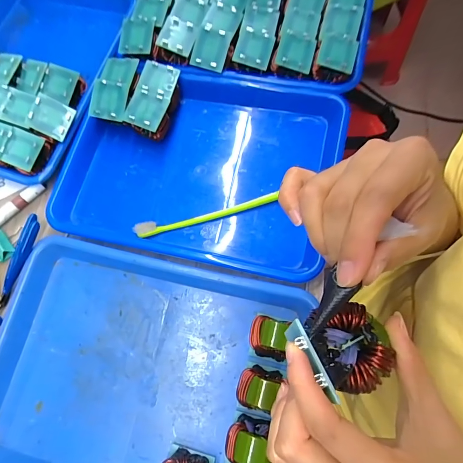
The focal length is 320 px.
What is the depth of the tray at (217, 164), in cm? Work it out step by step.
Endpoints: (47, 213), (323, 262)
Real size ≈ 35.0 cm
Size in pixels = √((323 − 47)² + (262 − 213)²) = 280 px
Distance = focal length × real size / size in pixels = 320 × 35.0 / 280 = 40.0 cm
